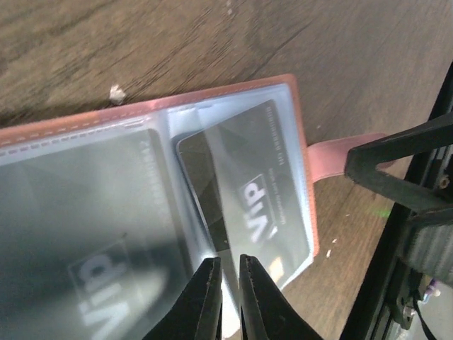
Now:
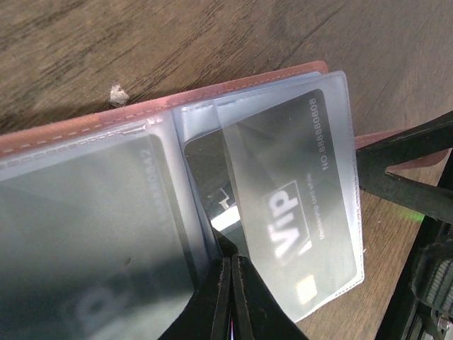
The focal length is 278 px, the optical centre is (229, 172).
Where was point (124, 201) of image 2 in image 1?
[122, 181]
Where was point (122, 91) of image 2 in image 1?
[120, 90]
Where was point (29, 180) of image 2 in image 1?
[44, 161]
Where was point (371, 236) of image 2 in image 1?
[340, 228]
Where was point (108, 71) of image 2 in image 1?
[109, 73]
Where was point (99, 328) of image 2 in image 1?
[100, 289]
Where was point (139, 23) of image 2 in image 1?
[135, 34]
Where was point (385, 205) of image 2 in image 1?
[353, 200]
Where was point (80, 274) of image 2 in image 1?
[85, 241]
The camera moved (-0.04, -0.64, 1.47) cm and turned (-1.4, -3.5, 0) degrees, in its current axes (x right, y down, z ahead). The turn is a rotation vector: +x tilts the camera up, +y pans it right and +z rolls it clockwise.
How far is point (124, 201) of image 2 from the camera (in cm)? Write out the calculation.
Same point in image 1: (122, 181)
Lens distortion: small
Corrected for the turn = (122, 181) rotated by (1.4, 3.5, 0) degrees = (141, 174)
Disparity in y = 174 - 201 = -27 px
Pixels from centre = 174 - 172 = 2 px
Depth = (focal length * move down - pixels from centre * move ahead) / disparity = (278 * (-0.64) - 2 * 1.47) / (-27) = (-177.92 - 2.94) / (-27) = -180.86 / (-27) = 6.7 cm
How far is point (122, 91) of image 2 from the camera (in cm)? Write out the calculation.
Same point in image 1: (120, 90)
Lens distortion: small
Corrected for the turn = (120, 90) rotated by (1.4, 3.5, 0) degrees = (138, 84)
Disparity in x = 138 - 122 = 16 px
Pixels from centre = 138 - 229 = -91 px
Depth = (focal length * move right - pixels from centre * move ahead) / disparity = (278 * (-0.04) - (-91) * 1.47) / 16 = (-11.12 - (-133.77)) / 16 = 122.65 / 16 = 7.7 cm
